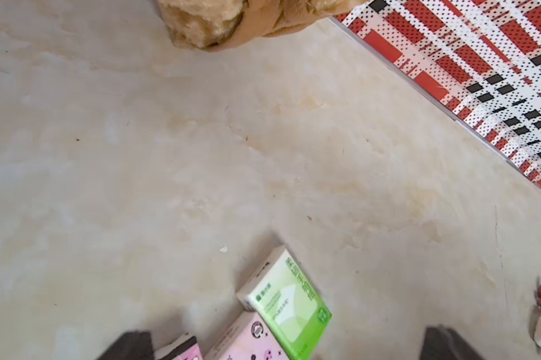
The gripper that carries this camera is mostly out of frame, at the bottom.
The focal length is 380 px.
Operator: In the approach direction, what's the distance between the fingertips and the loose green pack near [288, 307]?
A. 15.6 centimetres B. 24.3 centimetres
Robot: A.
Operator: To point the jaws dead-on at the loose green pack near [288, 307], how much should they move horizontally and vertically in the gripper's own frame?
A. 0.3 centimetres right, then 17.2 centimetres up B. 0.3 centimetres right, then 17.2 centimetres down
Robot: B.
